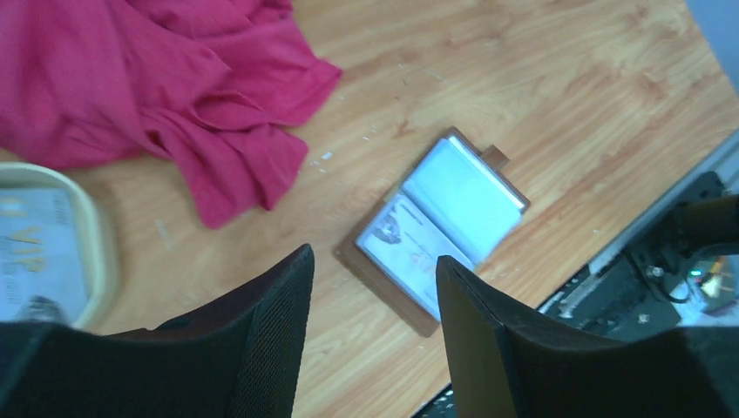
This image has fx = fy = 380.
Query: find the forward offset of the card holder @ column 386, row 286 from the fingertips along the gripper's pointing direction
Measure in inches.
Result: Something like 2.5 in.
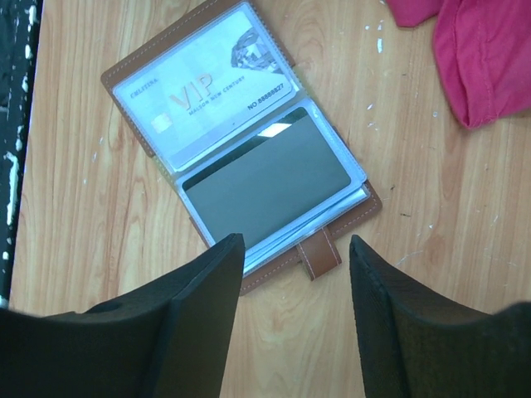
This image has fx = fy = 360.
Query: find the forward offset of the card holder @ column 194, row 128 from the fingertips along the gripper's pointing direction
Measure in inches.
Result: Something like 3.3 in.
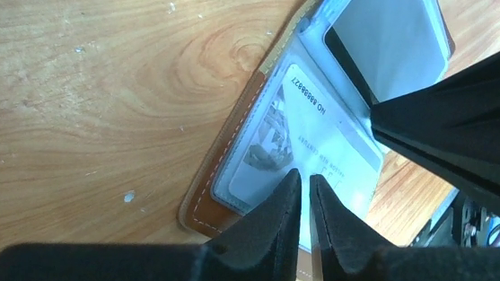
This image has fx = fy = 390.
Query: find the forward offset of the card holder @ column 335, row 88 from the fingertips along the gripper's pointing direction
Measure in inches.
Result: Something like 1.4 in.
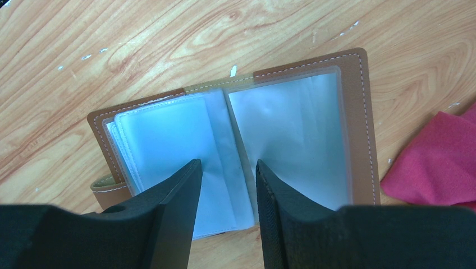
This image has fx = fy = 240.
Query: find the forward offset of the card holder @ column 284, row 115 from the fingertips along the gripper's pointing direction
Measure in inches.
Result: Something like 0.7 in.
